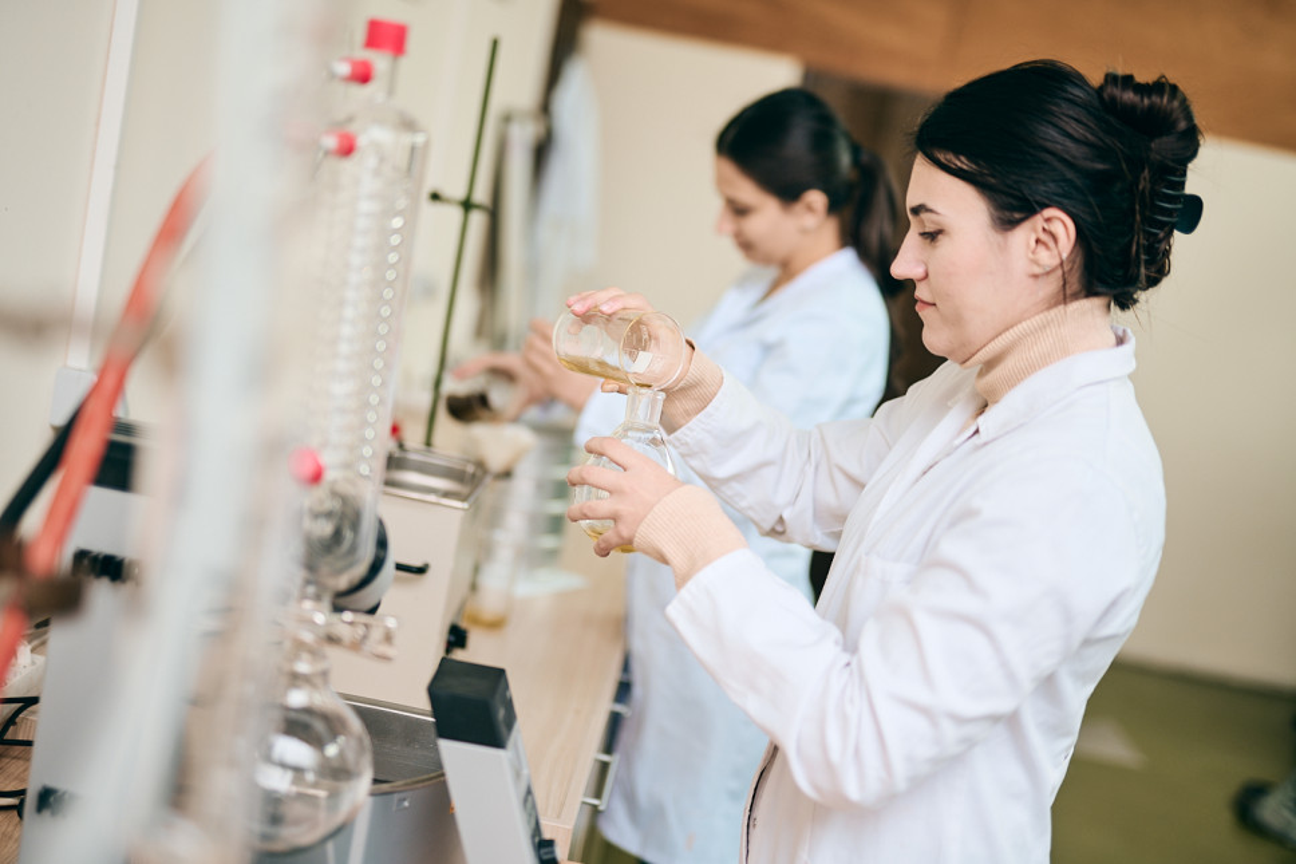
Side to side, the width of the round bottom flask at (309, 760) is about 0.08 meters.
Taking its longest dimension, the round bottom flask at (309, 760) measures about 0.14 meters.
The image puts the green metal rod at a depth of 2.27 meters.
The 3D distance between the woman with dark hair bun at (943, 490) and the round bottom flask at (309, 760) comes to 0.68 meters.
